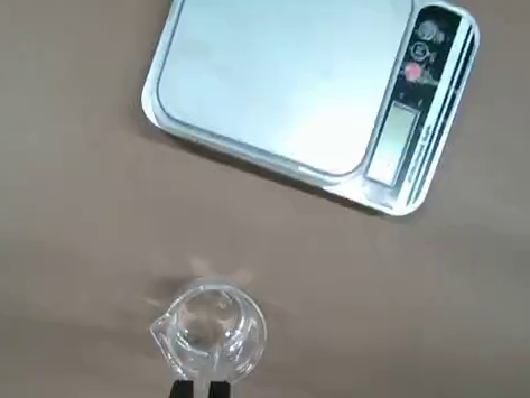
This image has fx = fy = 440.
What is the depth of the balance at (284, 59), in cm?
29.1
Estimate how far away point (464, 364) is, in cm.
33.3
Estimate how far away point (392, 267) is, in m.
0.32
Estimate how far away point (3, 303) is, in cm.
30.1
